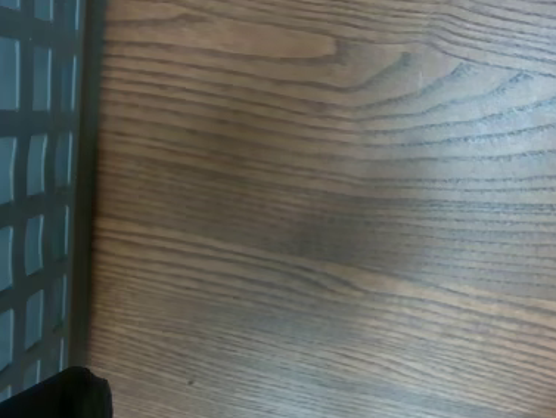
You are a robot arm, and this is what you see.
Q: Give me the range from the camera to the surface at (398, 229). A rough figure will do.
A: ~269 mm
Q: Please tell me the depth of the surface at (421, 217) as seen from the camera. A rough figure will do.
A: ~266 mm
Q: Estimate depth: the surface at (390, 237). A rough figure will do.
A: ~271 mm
